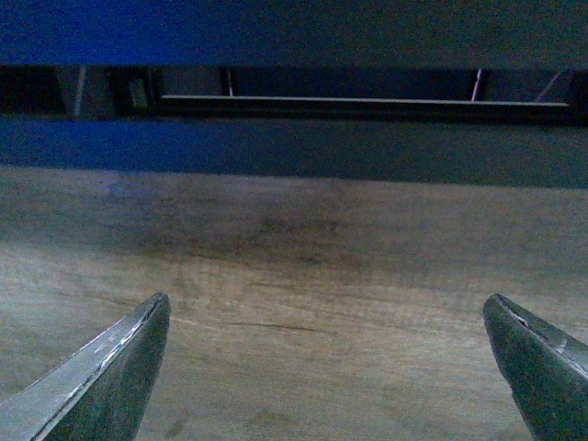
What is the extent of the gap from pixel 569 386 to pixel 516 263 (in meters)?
0.129

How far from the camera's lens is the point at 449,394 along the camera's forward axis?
0.803ft

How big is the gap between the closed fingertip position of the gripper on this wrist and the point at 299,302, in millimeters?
118

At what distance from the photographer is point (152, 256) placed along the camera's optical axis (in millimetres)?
213

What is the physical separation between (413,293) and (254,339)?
0.105 m

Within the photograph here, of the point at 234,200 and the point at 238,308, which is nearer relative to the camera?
the point at 234,200

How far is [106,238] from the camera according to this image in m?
0.211

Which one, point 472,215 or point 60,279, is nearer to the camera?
point 472,215

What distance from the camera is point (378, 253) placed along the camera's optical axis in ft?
0.633

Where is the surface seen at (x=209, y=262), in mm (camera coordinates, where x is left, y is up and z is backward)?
(48, -21, -210)

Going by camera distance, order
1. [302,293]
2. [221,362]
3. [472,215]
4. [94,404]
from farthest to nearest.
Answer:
[221,362], [302,293], [472,215], [94,404]

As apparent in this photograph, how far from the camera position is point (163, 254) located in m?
0.212

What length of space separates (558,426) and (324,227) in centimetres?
12.7

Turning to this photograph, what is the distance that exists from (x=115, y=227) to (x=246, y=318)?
0.309ft

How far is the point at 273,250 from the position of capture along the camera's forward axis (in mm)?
201

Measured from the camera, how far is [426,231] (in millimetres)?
184

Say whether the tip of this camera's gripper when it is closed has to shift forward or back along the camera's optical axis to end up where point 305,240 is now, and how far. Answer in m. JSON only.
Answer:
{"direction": "forward", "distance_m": 0.095}

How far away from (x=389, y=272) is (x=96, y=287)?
0.179 metres

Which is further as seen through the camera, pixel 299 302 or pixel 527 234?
pixel 299 302

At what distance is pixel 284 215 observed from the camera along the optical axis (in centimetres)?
18.9

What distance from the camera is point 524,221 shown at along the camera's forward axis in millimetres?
176

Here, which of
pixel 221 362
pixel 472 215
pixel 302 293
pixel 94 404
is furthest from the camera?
pixel 221 362

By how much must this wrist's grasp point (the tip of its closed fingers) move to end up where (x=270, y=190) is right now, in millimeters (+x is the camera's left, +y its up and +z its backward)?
(20, 40, -84)

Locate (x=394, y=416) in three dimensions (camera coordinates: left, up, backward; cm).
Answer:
(-7.2, -13.8, -26.1)

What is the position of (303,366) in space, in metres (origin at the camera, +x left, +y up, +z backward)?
(-0.006, -0.095, -0.246)

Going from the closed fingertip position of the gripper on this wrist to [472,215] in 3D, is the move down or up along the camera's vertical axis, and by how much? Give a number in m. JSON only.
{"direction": "up", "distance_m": 0.027}

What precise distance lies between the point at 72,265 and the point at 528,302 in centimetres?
26.7
